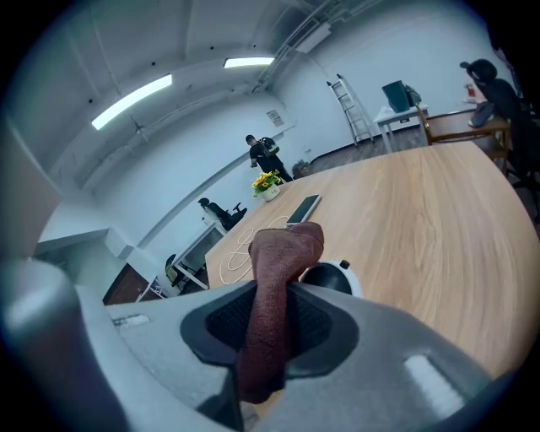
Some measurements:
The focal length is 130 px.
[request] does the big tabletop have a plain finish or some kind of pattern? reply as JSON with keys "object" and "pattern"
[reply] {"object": "tabletop", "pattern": "wood grain"}
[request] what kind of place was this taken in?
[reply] It's an indoor office or workspace with white walls, desks and chairs.
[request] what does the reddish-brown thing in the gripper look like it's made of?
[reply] It looks like soft fabric.
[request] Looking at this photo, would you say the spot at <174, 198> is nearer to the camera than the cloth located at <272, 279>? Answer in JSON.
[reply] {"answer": false}
